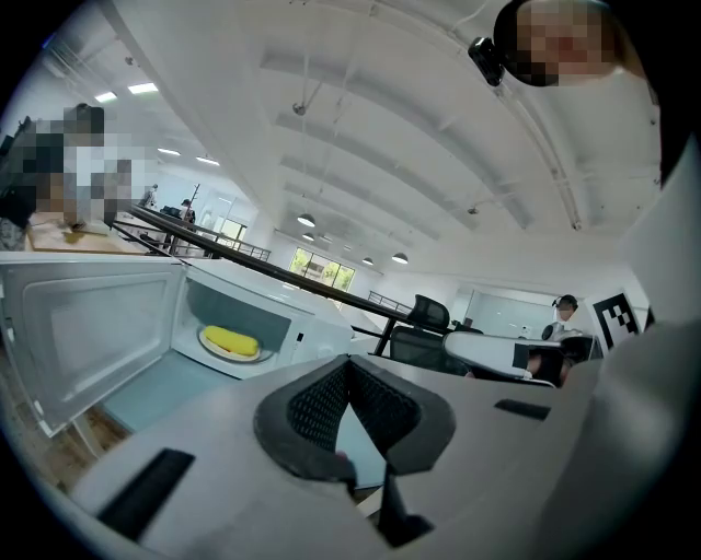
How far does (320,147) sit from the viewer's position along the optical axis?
316.0cm

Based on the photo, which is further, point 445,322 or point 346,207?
point 346,207

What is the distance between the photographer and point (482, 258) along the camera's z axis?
13.892 feet

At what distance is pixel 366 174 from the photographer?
3612mm

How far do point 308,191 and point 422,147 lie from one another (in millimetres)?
3810

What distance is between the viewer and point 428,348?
90.6 centimetres

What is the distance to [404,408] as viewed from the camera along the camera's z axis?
0.060 meters

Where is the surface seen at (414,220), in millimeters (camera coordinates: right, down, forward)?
(1909, -1719, 4569)

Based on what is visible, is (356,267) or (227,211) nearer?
(227,211)

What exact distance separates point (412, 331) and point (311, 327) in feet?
2.428

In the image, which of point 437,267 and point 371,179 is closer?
point 371,179

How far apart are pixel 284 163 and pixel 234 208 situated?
1.950m

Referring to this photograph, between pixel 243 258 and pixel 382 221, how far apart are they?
4.884 meters

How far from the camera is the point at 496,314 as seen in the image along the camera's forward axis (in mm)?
4226

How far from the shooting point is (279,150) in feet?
11.449

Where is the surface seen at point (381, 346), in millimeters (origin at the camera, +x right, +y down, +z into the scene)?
(249, 538, 1237)

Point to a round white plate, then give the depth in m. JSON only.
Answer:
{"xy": [216, 349], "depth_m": 0.328}

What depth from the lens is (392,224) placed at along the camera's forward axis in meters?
5.143
